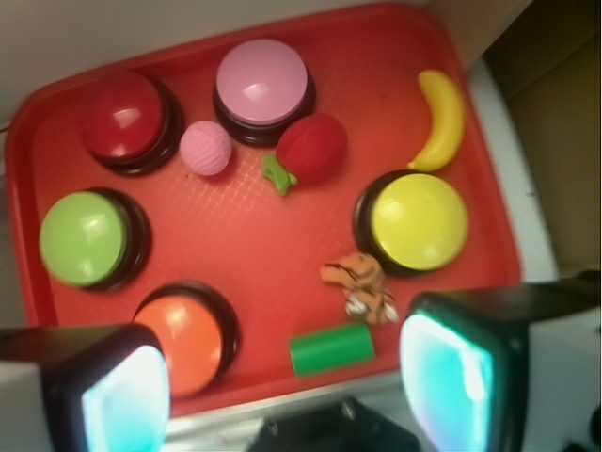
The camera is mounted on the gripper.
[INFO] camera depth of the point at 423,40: 266 millimeters.
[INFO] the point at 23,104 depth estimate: 264 millimeters.
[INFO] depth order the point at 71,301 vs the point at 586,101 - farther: The point at 71,301.
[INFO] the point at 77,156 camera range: 271 millimeters.
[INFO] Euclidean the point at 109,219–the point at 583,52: 382 millimeters.
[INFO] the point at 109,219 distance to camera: 239 millimeters.
